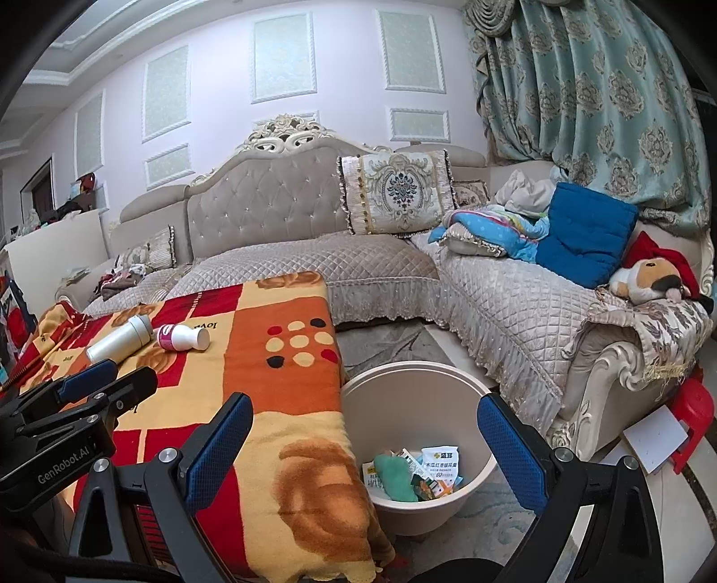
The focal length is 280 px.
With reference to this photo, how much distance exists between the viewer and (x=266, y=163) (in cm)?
153.1

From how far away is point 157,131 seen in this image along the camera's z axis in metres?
1.345

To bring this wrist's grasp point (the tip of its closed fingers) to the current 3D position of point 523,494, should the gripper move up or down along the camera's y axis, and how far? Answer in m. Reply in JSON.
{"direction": "down", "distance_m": 0.018}

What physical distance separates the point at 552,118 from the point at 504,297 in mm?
1286

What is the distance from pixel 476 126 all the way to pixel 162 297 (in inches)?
98.44

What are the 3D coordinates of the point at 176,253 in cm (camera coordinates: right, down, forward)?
(-132.8, -47.0, 163.2)

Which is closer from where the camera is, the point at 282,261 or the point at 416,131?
the point at 282,261

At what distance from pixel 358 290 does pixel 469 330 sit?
1.722 feet

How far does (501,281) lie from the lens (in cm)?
84.7

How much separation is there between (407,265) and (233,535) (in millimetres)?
1217

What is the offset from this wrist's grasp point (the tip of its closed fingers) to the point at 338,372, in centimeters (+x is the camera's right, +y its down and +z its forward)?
(-3.3, 3.9, 25.1)

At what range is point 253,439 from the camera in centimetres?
26.5

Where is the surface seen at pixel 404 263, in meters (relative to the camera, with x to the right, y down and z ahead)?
(0.200, -0.252, 1.255)

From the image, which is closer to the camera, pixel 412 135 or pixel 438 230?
pixel 438 230

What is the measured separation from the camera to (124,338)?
408 millimetres

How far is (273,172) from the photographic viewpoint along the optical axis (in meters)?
1.520

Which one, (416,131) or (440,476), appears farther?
(416,131)

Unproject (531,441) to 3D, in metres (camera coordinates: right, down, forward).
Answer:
(0.055, 0.040, 0.070)

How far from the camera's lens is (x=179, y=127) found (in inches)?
54.46

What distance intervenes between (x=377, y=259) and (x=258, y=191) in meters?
0.935

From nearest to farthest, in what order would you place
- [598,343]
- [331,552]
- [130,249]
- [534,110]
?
[331,552] → [598,343] → [534,110] → [130,249]

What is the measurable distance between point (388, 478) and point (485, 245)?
906 millimetres

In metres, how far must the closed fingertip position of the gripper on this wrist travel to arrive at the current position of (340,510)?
0.144

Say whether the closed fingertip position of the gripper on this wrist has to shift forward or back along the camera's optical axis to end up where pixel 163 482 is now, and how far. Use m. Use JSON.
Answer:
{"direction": "back", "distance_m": 0.079}

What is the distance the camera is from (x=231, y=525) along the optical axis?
17.5 centimetres

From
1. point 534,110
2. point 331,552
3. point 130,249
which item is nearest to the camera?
point 331,552

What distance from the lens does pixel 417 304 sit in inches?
52.29
